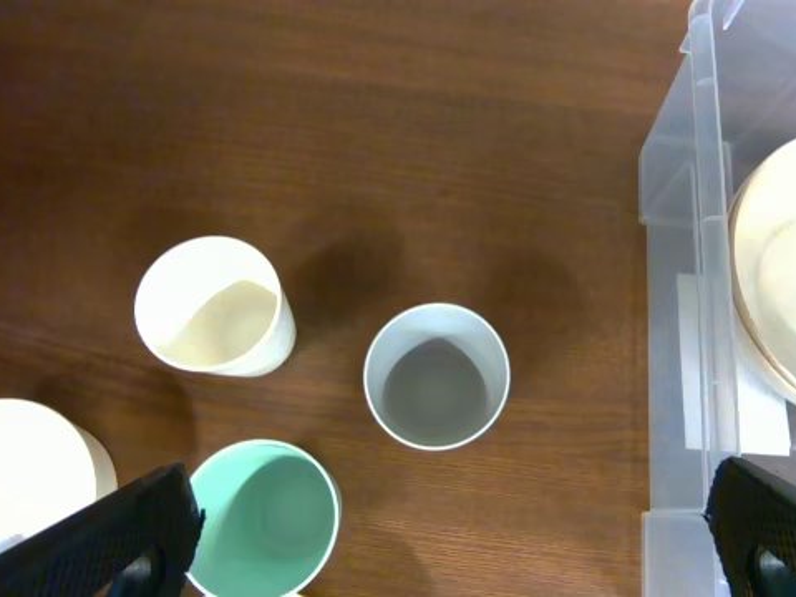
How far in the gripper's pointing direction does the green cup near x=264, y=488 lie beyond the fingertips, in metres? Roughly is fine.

0.18 metres

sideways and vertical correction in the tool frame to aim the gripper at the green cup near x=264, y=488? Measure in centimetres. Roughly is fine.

left: 12 centimetres, down: 18 centimetres

